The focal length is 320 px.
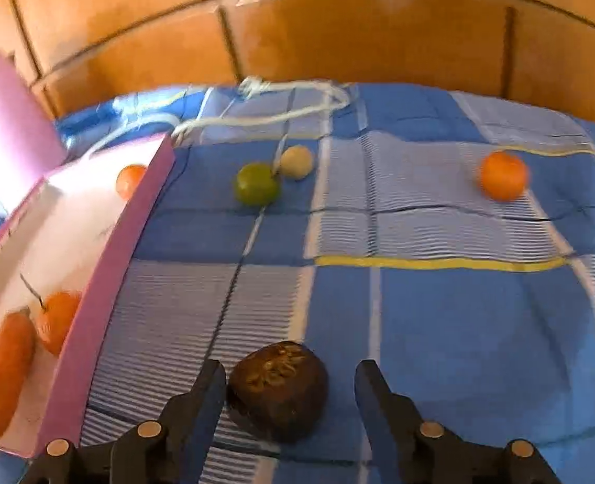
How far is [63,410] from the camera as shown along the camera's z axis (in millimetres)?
108

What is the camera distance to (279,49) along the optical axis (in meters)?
0.39

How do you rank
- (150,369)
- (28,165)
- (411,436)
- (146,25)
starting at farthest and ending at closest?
1. (146,25)
2. (28,165)
3. (150,369)
4. (411,436)

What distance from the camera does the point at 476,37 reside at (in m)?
0.33

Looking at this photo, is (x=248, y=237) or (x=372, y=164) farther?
(x=372, y=164)

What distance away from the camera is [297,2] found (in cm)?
34.1

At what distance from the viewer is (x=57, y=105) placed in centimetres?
45.2

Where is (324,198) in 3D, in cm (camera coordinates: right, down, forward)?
(2.0, -3.1, 22.8)

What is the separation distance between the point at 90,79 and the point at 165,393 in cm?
54.8

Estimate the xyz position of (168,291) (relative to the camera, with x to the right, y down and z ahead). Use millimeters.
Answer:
(-79, 29, 183)

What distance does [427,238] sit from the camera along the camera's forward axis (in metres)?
0.19

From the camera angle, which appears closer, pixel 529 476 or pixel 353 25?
pixel 529 476

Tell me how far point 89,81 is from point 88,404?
53.7 cm

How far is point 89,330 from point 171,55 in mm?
426

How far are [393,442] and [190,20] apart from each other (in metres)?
0.51

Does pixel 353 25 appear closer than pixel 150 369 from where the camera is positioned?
No

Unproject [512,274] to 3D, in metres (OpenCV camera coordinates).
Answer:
(0.126, 0.015, 0.158)

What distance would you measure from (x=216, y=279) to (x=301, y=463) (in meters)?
0.12

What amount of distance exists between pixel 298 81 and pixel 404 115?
0.600 feet

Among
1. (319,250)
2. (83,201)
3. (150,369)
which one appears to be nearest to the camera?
(150,369)

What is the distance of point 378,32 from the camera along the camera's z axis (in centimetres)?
35.6

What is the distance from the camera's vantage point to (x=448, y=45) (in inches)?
13.72

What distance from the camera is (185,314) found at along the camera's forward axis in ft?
0.55
